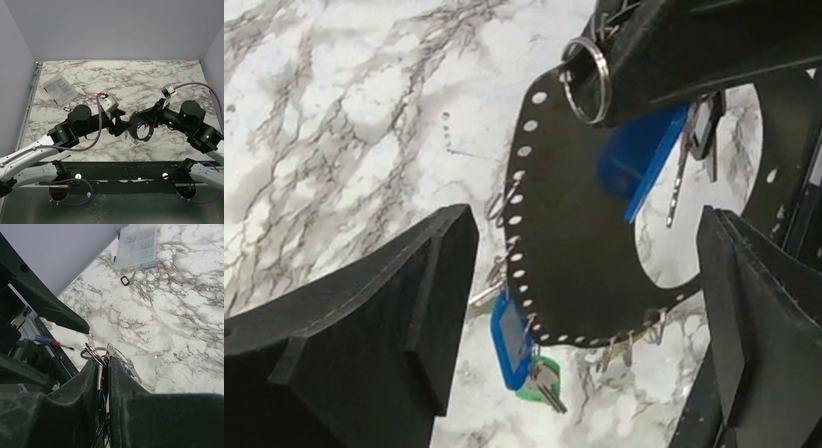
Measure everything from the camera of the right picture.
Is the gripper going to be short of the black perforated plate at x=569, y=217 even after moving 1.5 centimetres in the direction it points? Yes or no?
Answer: yes
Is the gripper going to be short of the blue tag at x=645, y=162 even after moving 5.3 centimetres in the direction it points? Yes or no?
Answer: no
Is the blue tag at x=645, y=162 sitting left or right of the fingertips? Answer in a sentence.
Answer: To line up with the blue tag at x=645, y=162, the gripper must shift right.
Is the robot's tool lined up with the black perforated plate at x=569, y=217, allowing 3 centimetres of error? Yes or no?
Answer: no
